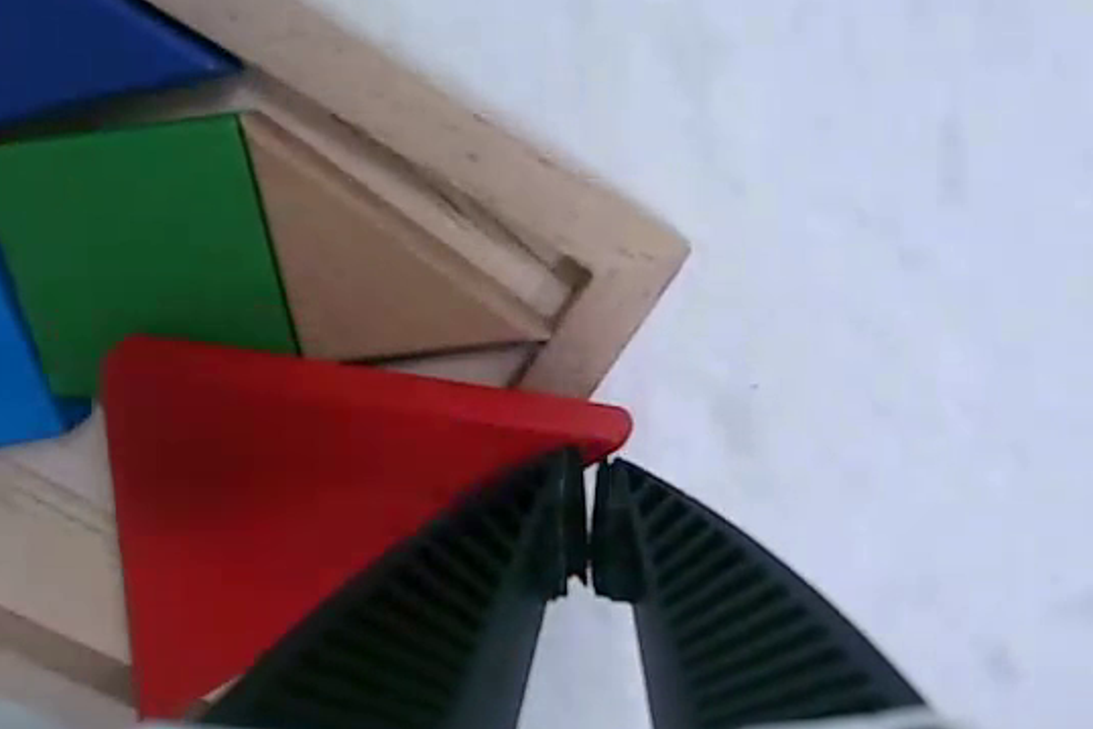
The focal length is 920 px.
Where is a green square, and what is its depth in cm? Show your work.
Pixel: (131, 230)
Endpoints: (13, 277), (263, 225)
Apparent size = sqrt((263 - 13)^2 + (277 - 225)^2) = 255 px
Physical size: about 3.5 cm
Distance from the camera = focal length * physical size / apparent size = 920 * 3.5 / 255 = 12.6 cm
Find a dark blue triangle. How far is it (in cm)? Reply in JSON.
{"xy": [53, 37], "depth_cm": 11.7}
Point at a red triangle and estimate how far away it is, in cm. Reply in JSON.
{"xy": [271, 472], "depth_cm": 13.1}
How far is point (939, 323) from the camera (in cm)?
13.8
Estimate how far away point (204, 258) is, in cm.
12.6
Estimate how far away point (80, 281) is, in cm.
12.7
